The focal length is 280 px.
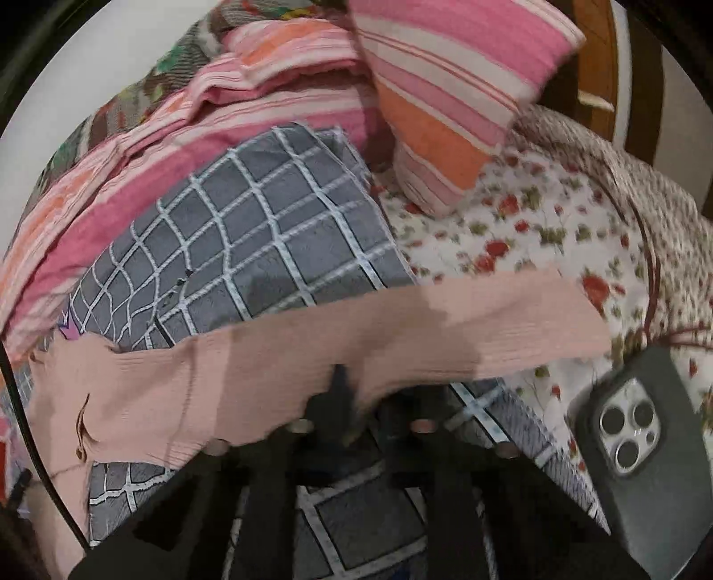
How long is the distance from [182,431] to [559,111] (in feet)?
1.531

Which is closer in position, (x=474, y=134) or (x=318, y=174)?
(x=474, y=134)

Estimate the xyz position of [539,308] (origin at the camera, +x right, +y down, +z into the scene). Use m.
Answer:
(0.088, 0.002, 0.116)

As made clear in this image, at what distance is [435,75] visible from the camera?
0.124 m

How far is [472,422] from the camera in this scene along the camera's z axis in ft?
0.336

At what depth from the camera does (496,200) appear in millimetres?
195

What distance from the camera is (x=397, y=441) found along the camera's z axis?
0.258 feet

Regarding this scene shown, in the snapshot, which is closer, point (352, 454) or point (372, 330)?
point (352, 454)

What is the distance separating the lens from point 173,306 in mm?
182

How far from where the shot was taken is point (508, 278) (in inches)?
5.43

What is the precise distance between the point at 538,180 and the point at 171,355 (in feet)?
1.049

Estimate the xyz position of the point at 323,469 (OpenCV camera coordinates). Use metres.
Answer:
(-0.011, 0.048, 0.069)

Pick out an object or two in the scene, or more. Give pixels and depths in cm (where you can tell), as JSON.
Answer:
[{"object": "phone", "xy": [642, 446]}, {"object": "floral sheet", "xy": [526, 232], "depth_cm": 16.7}, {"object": "striped pillow", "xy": [454, 97], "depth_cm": 12.6}]

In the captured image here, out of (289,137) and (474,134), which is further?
(289,137)

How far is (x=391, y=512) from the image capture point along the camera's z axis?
3.33 inches

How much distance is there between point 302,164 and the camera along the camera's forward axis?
20.3cm

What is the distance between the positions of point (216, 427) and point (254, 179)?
0.628 ft

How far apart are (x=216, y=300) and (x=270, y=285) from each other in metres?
0.043
